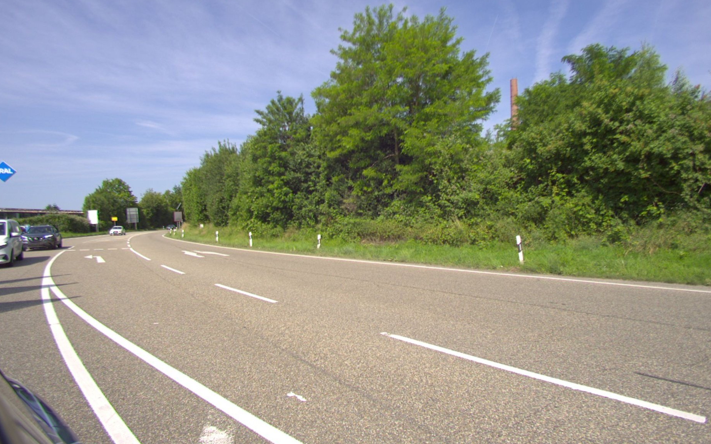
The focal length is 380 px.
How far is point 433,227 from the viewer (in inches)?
695

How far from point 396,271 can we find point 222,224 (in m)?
33.8

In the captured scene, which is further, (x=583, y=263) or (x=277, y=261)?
(x=277, y=261)

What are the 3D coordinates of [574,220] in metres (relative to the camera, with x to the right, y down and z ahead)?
(7.80, -0.06, 13.89)

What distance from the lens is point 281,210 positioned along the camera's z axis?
2905cm

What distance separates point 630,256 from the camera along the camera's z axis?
11.3 m

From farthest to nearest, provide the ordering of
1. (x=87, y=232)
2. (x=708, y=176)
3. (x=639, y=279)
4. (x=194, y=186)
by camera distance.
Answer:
1. (x=87, y=232)
2. (x=194, y=186)
3. (x=708, y=176)
4. (x=639, y=279)

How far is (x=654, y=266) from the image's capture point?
34.5 feet

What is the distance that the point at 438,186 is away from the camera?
61.4 ft

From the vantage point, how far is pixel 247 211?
1291 inches

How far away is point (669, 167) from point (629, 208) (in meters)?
1.72

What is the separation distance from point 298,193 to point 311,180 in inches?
70.4

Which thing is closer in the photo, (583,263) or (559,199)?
(583,263)

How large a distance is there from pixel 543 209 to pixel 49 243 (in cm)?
2843

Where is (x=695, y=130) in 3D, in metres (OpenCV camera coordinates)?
(9.98, -2.61, 11.50)

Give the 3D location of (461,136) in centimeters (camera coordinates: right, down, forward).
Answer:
(510, -401, 1868)

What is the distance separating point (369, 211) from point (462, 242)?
7252mm

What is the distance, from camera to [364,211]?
2153cm

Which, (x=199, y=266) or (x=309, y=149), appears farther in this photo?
(x=309, y=149)

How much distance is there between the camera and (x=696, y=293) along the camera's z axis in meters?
7.76

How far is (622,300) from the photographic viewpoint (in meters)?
7.12

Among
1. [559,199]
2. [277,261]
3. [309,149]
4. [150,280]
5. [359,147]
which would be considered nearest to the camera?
[150,280]

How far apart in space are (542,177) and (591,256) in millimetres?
4239
